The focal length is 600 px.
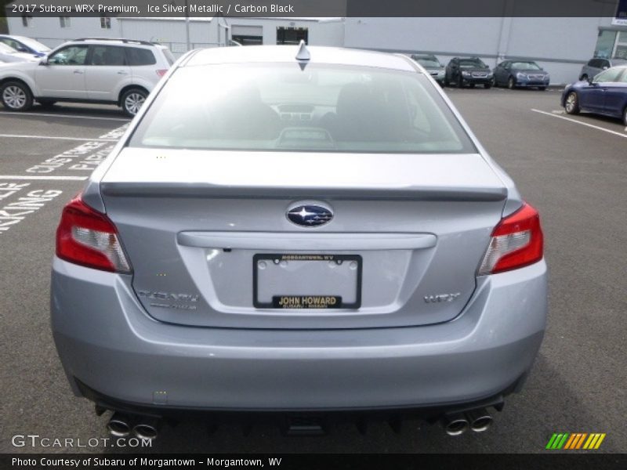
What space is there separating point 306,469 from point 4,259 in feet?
11.1

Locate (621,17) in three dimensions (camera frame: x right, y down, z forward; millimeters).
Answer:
(18865, -13304, 36500)

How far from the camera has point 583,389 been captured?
313cm

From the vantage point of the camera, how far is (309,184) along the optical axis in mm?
2004

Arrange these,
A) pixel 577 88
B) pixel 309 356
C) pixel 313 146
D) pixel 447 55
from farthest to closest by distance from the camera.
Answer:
pixel 447 55 > pixel 577 88 > pixel 313 146 > pixel 309 356

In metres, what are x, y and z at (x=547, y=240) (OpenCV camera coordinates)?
(2.21, 0.05, 5.65)

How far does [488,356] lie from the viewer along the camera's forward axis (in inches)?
80.9

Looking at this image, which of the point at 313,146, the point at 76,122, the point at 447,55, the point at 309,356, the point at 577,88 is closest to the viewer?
the point at 309,356

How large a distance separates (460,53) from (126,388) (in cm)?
3922

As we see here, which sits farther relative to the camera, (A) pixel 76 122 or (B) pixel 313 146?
(A) pixel 76 122

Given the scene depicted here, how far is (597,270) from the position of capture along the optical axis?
4891mm

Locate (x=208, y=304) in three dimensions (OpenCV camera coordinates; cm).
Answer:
(-35, 23, 200)

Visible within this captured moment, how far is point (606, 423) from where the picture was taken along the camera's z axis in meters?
2.85

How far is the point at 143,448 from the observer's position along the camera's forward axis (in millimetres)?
2594

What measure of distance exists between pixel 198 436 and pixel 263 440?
0.29 m

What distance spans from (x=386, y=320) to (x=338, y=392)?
0.95 ft

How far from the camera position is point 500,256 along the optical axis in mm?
2105

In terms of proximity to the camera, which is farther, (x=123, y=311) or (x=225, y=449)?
(x=225, y=449)

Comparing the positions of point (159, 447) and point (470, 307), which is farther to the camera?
point (159, 447)

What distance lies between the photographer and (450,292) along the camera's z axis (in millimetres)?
2061

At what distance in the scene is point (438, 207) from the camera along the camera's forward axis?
202 centimetres

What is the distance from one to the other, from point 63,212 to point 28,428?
1142 millimetres

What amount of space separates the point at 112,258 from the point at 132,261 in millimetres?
80
